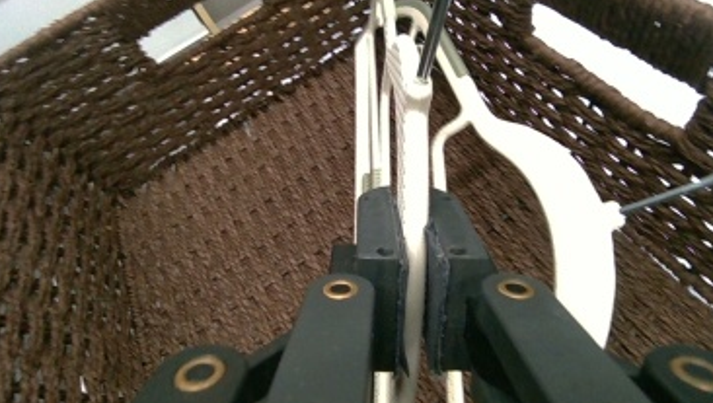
Depth difference? the brown wicker basket near [189, 248] vs. the surface at [2, 329]. Give it in metres. -> Depth-wise, the brown wicker basket near [189, 248] exceeds the surface at [2, 329] by 0.115 meters.
what is distance of the surface at [614, 141] to the camera
Give it in metres. -> The z-distance from the camera to the surface at [614, 141] is 0.186 meters.
How far away from the viewer does the surface at [32, 94] sit in metres? -> The distance between the lens and the surface at [32, 94] is 0.241 meters.
Distance from camera to the surface at [113, 370]: does it exceed 0.5 meters? -> nope
depth from camera for the surface at [80, 207]
Give it in metres. -> The estimated depth of the surface at [80, 207] from the camera is 0.264 meters.
I wonder if the surface at [104, 337] is further away from the camera than the surface at [51, 363]. -> yep
